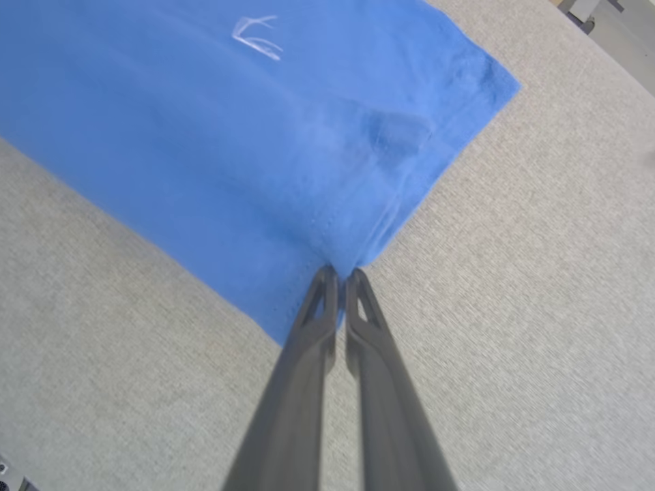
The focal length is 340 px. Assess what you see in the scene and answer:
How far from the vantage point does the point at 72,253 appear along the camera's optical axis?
0.600 feet

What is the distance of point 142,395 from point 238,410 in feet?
0.171

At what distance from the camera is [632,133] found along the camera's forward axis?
0.249 metres

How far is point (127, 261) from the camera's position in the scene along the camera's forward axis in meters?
0.184

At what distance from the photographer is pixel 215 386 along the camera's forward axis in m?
0.182

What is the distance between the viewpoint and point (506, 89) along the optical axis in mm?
226

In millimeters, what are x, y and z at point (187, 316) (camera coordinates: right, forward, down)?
(-76, 184, 39)

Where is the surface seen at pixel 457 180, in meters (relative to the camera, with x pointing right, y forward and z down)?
(0.082, 0.212, -0.041)

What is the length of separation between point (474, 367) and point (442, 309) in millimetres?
38

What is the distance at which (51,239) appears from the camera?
7.20 inches

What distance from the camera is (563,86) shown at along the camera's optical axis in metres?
0.245

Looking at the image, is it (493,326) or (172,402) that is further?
(493,326)

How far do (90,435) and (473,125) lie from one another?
28.7 centimetres

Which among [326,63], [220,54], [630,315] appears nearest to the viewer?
[220,54]

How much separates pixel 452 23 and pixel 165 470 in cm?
31.7

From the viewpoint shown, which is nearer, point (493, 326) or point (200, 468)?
point (200, 468)

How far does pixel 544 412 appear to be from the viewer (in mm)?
199

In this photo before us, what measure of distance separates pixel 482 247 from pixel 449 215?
0.028m

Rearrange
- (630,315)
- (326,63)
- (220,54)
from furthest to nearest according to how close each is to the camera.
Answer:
(630,315), (326,63), (220,54)

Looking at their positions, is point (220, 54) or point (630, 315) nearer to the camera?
point (220, 54)

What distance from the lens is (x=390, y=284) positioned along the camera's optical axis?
0.642ft

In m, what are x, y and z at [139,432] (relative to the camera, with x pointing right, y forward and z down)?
(-0.101, 0.180, 0.101)

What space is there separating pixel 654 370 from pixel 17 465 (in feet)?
1.296
